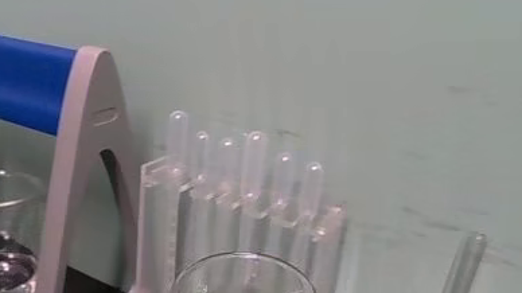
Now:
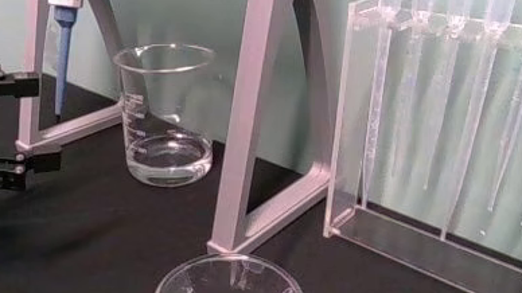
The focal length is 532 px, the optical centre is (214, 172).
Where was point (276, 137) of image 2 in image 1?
[101, 259]
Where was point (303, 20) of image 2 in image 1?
[112, 169]
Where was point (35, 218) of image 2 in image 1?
out of view
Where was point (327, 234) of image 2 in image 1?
out of view
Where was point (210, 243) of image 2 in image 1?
out of view
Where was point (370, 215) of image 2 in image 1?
out of view
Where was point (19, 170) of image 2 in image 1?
out of view
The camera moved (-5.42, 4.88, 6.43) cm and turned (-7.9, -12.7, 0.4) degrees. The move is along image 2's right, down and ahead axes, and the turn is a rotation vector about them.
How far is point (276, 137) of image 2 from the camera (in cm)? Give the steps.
Match in image 1: (101, 259)
Lens distortion: small
Corrected for the turn = (101, 259) rotated by (7.9, 12.7, -0.4) degrees = (222, 184)
Disparity in x = 222 - 276 = -54 px
Pixels from centre = 222 - 214 = 8 px
Depth = (focal length * move right - pixels from centre * move ahead) / disparity = (532 * (-5.42) - 8 * 6.43) / (-54) = (-2883.44 - 51.44) / (-54) = -2934.88 / (-54) = 54.3 cm
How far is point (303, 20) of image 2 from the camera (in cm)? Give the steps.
Match in image 1: (112, 169)
Lens distortion: small
Corrected for the turn = (112, 169) rotated by (7.9, 12.7, -0.4) degrees = (231, 96)
Disparity in y = 96 - 20 = 76 px
Pixels from centre = 96 - 172 = -76 px
Depth = (focal length * move down - pixels from centre * move ahead) / disparity = (532 * 4.88 - (-76) * 6.43) / 76 = (2596.16 - (-488.68)) / 76 = 3084.84 / 76 = 40.6 cm
